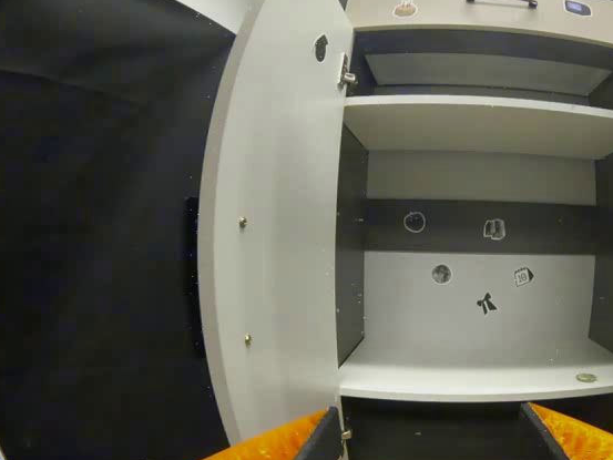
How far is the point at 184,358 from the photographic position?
0.977 metres

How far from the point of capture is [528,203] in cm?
61.6

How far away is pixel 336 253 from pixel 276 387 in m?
0.271

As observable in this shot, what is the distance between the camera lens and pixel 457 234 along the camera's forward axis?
26.17 inches

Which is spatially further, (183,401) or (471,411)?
(183,401)

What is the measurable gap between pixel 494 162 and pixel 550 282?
309 mm

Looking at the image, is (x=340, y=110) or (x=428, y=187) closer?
(x=340, y=110)

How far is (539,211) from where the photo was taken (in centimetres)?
60.8

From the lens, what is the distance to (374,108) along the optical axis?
1.597 feet

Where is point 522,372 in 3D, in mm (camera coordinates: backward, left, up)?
(-443, -322, -258)

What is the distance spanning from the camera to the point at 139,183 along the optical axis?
2.884ft

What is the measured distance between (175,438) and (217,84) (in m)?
1.221

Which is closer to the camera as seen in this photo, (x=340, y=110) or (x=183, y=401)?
(x=340, y=110)

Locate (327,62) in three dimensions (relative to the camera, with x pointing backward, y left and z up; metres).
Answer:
(-0.408, -0.008, 0.236)

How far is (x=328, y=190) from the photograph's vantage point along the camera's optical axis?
0.450 metres

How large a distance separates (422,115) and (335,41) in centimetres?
18.9

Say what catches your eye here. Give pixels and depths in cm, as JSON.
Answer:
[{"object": "cabinet", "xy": [487, 185], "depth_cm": 64.6}]

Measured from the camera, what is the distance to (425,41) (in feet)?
1.640
